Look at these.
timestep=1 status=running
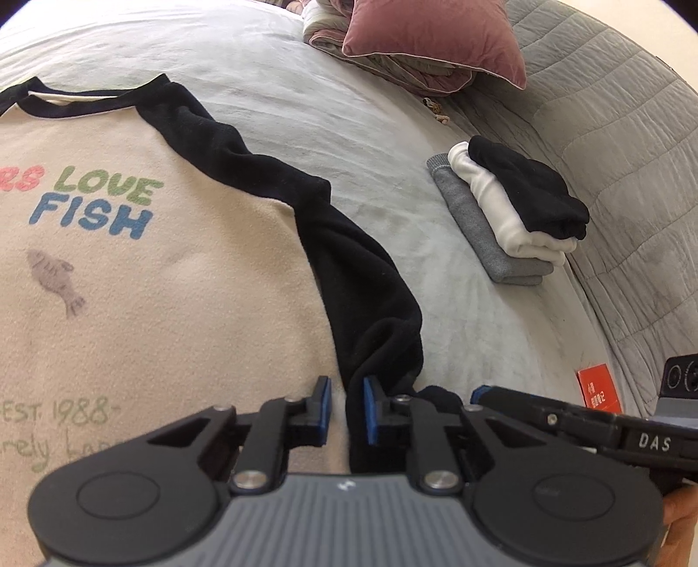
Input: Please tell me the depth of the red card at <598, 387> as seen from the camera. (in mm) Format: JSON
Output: {"result_mm": 363}
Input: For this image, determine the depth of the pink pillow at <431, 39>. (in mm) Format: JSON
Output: {"result_mm": 471}
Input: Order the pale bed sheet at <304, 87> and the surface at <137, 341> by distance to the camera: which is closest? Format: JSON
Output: {"result": "surface at <137, 341>"}
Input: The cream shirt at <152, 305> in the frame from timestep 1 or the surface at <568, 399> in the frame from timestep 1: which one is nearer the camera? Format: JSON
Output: {"result": "cream shirt at <152, 305> in the frame from timestep 1"}
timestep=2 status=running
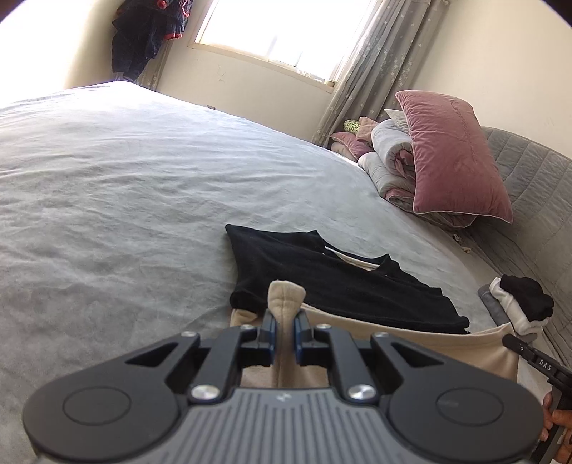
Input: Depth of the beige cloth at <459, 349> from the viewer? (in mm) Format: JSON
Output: {"result_mm": 220}
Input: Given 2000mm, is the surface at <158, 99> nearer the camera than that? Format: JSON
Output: {"result": true}
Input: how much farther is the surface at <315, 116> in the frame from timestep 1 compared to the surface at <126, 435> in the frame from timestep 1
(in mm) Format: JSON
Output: {"result_mm": 240}
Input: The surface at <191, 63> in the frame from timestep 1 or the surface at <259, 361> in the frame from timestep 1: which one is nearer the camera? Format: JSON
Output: {"result": "surface at <259, 361> in the frame from timestep 1"}
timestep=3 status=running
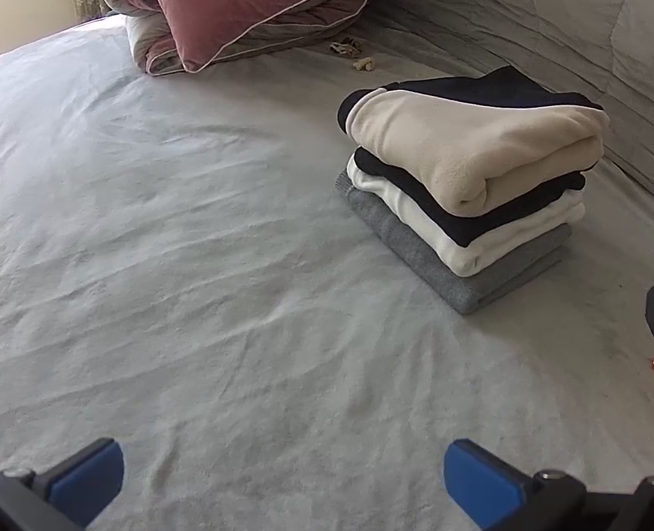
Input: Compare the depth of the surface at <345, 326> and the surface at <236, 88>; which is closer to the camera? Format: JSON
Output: {"result": "surface at <345, 326>"}
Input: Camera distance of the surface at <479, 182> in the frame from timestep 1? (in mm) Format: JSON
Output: {"result_mm": 347}
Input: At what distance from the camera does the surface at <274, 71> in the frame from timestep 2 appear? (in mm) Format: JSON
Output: {"result_mm": 1971}
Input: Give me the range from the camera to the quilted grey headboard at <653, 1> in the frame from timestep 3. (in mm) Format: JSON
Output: {"result_mm": 454}
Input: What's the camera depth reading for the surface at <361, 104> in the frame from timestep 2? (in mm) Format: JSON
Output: {"result_mm": 2019}
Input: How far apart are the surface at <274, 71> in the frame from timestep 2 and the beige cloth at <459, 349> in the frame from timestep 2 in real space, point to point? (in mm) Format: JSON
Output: {"result_mm": 2453}
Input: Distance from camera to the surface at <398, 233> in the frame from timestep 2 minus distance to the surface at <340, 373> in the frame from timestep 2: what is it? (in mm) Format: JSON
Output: {"result_mm": 570}
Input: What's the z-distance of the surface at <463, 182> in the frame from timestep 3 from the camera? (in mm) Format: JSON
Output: {"result_mm": 337}
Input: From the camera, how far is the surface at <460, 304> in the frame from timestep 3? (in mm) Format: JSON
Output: {"result_mm": 402}
